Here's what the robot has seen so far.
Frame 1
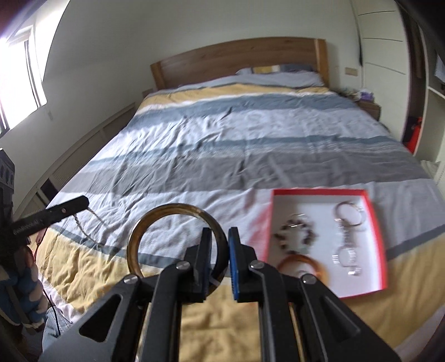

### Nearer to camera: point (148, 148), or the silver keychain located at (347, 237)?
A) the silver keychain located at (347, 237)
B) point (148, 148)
A)

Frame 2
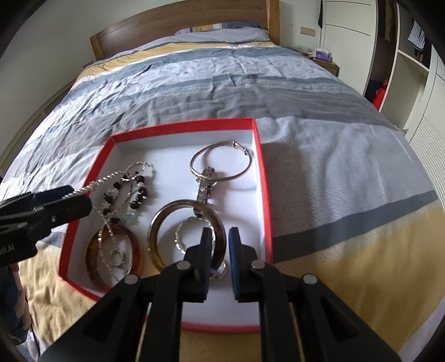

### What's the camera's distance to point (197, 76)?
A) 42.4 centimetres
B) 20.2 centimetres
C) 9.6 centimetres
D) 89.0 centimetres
A)

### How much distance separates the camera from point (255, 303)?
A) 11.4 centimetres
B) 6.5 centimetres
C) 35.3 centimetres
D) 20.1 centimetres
A)

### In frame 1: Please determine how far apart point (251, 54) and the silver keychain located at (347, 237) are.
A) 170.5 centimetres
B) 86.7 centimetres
A)

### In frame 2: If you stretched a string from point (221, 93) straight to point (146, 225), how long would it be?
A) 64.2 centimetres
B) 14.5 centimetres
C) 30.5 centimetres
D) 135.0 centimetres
C)

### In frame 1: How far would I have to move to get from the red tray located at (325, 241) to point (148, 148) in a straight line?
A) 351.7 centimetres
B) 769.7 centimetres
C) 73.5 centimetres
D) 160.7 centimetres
C)

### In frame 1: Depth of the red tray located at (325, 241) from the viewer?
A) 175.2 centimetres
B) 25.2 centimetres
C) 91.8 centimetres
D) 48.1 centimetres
B)

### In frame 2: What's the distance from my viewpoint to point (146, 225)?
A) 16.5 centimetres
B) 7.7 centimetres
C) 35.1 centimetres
A)

